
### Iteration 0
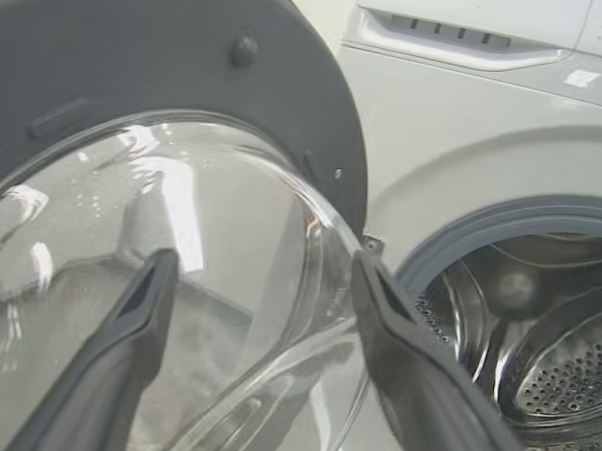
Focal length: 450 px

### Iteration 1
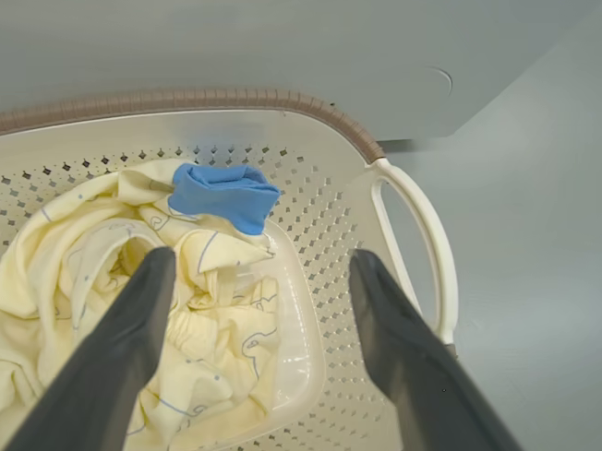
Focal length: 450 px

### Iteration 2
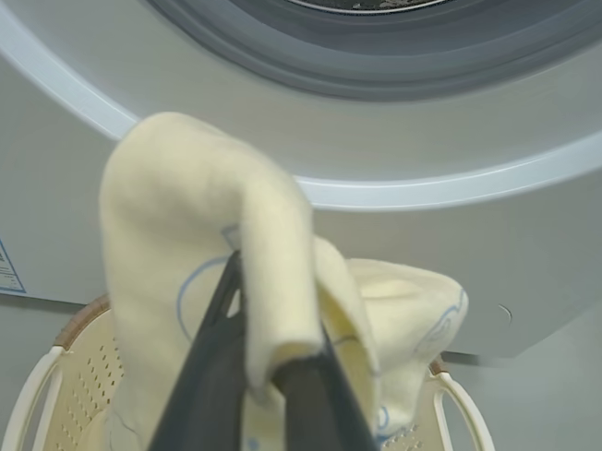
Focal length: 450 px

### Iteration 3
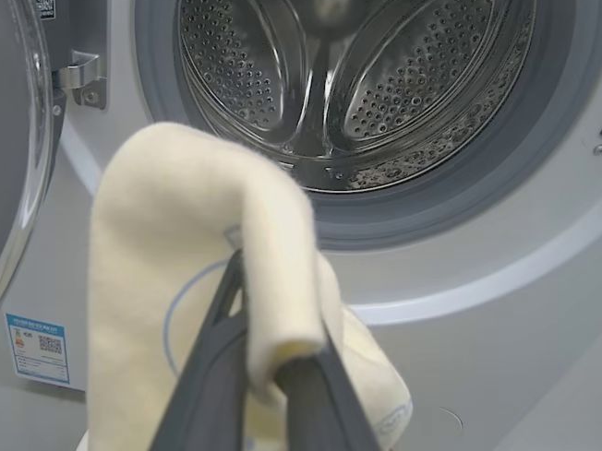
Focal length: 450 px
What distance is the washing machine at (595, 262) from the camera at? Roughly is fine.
approximately 389mm
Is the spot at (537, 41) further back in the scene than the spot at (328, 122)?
no
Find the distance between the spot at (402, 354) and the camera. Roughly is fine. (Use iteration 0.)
approximately 84mm
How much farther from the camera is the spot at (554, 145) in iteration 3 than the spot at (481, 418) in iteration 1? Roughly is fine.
278mm
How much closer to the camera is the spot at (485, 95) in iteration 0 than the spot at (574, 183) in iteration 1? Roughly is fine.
116mm
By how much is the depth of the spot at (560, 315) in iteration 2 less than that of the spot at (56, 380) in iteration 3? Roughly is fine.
72mm
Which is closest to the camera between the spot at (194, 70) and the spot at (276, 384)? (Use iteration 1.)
the spot at (194, 70)
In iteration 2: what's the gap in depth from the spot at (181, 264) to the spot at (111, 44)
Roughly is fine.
approximately 121mm
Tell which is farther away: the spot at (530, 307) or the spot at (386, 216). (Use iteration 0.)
the spot at (530, 307)
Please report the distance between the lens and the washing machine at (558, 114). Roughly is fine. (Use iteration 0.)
approximately 376mm
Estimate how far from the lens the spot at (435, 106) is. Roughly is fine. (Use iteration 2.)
approximately 268mm
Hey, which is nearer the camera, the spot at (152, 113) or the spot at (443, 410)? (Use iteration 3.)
the spot at (152, 113)
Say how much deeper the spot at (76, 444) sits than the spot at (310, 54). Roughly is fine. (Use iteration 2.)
approximately 73mm
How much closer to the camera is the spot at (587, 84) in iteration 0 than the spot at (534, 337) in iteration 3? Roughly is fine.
70mm
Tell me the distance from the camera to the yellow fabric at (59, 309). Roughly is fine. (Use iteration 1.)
approximately 258mm
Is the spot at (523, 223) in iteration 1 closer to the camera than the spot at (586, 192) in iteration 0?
no
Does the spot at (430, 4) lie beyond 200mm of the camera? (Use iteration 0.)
yes
